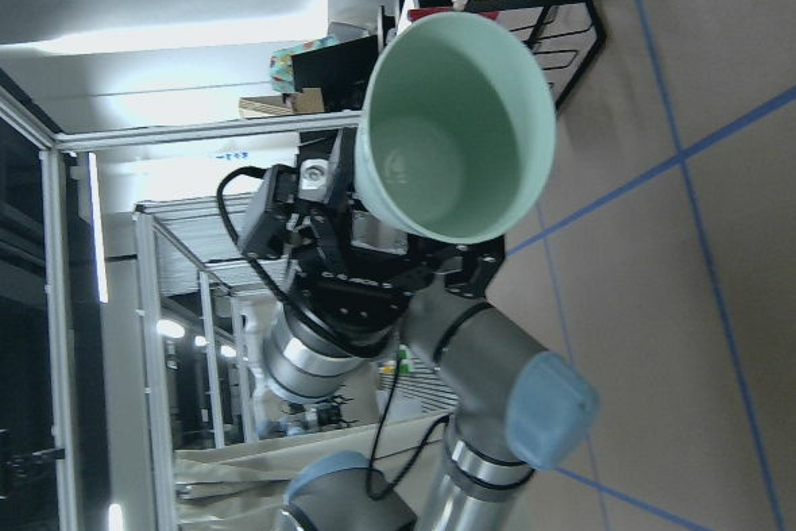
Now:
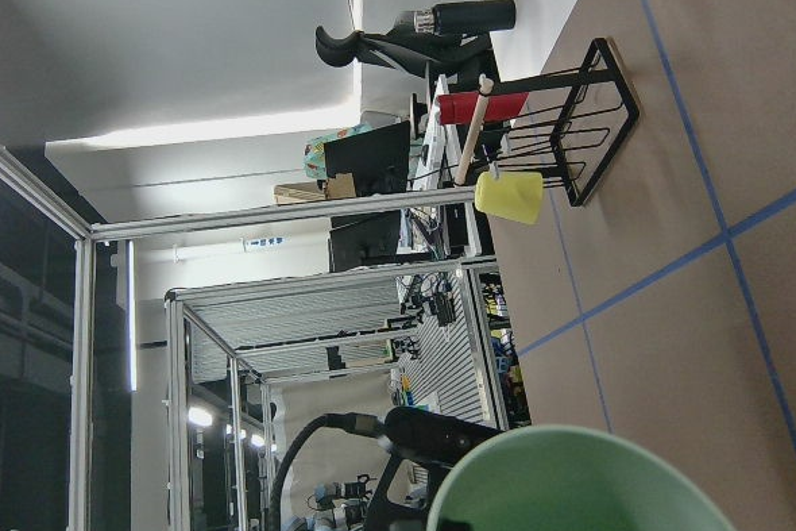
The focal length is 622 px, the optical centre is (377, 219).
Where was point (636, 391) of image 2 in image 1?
[589, 299]
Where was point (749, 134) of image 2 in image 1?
[708, 61]
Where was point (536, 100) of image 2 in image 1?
[507, 19]
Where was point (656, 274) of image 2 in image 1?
[613, 192]
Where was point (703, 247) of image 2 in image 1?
[658, 168]
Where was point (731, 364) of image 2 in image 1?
[676, 274]
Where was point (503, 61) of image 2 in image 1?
out of view
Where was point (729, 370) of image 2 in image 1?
[673, 280]
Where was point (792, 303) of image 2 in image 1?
[733, 220]
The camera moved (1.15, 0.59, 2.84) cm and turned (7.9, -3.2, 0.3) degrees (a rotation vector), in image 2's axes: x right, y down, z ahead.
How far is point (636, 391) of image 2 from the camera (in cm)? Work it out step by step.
Match in image 1: (589, 299)
Lens distortion: small
Corrected for the turn = (589, 299) rotated by (-7.9, 3.2, -0.3) degrees = (636, 390)
Parallax in y = 390 - 391 = -1 px, too small to triangulate
Depth ≈ 84.0 cm
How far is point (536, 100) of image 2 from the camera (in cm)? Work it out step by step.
Match in image 1: (507, 19)
Lens distortion: small
Corrected for the turn = (507, 19) rotated by (-7.9, 3.2, -0.3) degrees = (538, 107)
Parallax in y = 107 - 100 = 7 px, too small to triangulate
Depth ≈ 108.1 cm
